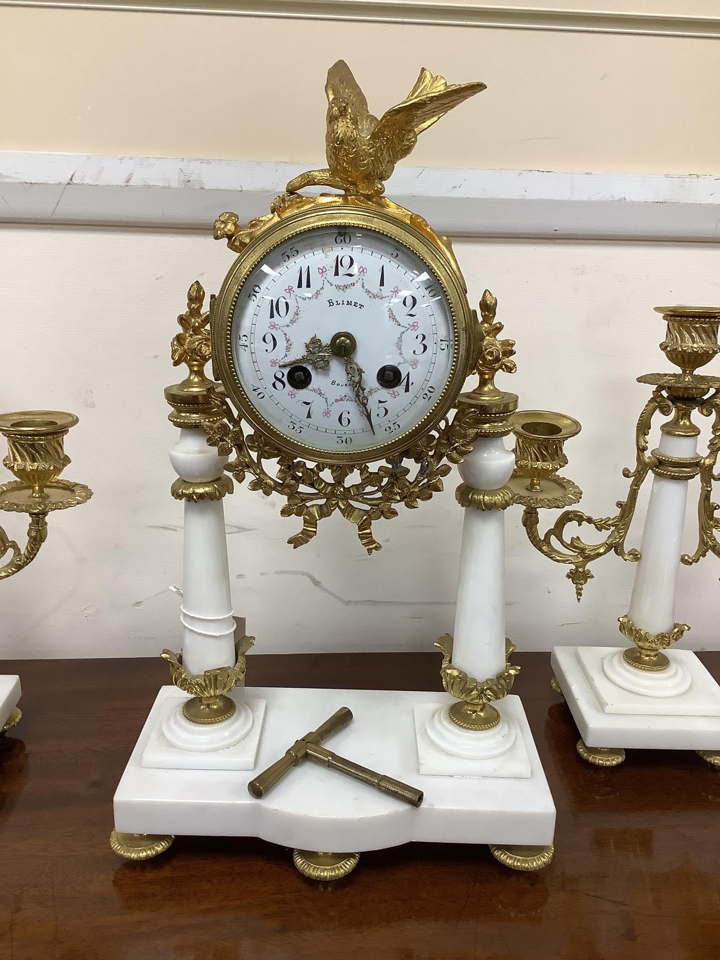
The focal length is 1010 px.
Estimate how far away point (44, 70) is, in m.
0.556
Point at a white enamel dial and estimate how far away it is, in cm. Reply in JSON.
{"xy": [372, 348], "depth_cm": 43.7}
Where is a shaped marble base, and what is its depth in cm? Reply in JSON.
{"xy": [337, 794], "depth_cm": 47.2}
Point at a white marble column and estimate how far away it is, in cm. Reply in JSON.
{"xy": [480, 604], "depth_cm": 48.7}
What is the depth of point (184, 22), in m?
0.552
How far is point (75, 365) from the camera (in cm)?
60.1
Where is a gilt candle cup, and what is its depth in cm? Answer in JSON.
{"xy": [541, 444], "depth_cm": 50.3}
